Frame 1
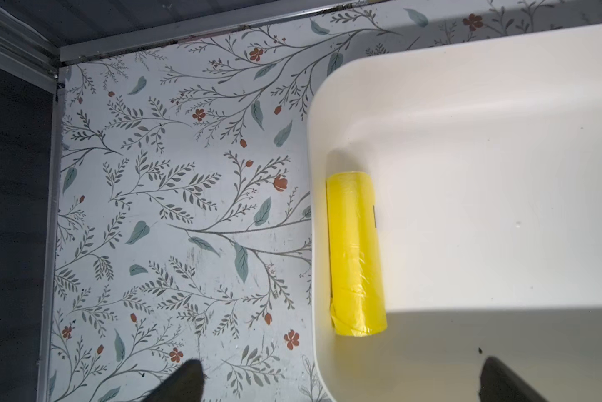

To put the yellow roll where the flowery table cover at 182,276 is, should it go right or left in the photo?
left
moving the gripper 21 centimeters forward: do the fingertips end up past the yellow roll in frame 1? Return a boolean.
true
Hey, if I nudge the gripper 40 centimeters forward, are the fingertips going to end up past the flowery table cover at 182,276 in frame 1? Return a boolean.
true
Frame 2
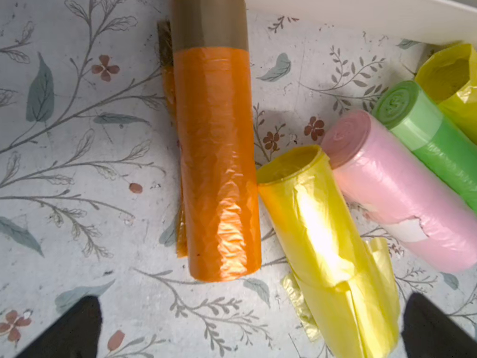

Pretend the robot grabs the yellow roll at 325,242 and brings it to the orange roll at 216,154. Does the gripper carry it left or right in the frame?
left
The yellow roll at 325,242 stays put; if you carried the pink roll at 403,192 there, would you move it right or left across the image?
left
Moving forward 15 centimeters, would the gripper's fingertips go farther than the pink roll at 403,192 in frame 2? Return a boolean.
true
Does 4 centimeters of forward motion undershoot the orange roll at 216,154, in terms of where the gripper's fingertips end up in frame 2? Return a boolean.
true
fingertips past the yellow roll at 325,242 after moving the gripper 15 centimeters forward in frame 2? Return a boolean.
true
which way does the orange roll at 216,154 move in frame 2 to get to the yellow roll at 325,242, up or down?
down
